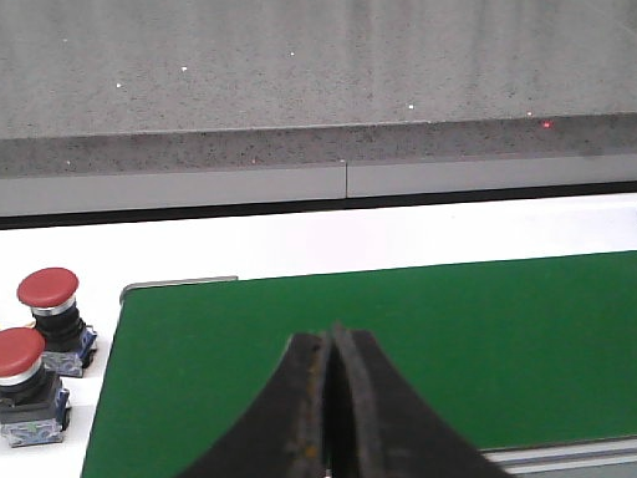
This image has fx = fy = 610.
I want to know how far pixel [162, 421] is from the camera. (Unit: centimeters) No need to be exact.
About 33 centimetres.
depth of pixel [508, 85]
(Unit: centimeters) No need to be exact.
About 63 centimetres.
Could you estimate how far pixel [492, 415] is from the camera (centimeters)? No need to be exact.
About 33 centimetres.
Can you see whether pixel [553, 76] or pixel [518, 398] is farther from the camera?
Pixel [553, 76].
